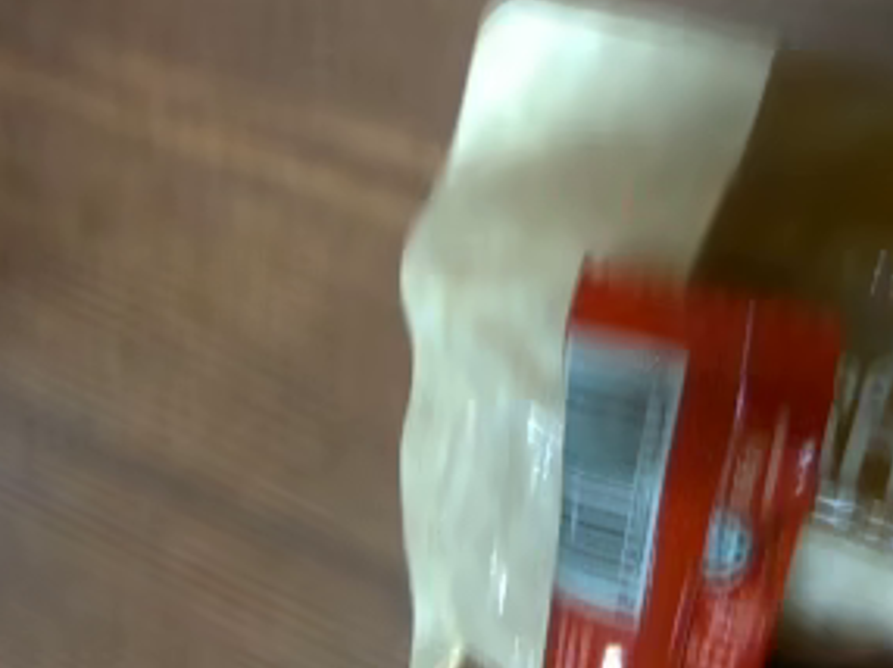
The barcode never gets reached by a sideways scan starting at the image centre if the scan goes which way, right or left?
left
Which border of the image, right or left, is nearer to the barcode?
right
